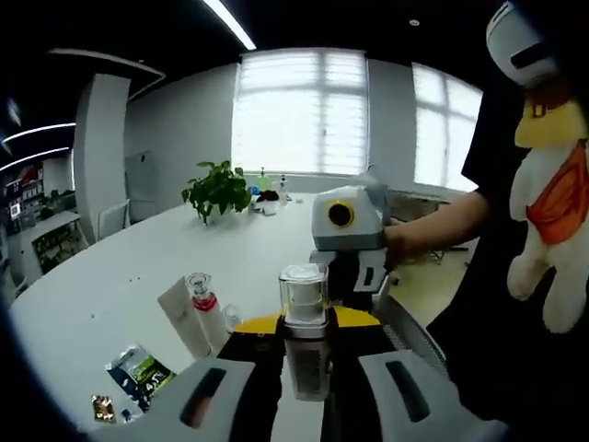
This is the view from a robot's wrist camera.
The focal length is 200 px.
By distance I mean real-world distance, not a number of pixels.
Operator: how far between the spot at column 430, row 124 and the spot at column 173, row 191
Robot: 3.91 m
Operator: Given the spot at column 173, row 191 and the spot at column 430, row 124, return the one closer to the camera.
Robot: the spot at column 430, row 124
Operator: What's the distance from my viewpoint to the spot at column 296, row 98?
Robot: 2.15 m
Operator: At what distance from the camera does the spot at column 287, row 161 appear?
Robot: 2.41 m
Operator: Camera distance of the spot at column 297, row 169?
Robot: 2.43 m
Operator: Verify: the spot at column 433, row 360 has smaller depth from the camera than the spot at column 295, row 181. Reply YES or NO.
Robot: YES
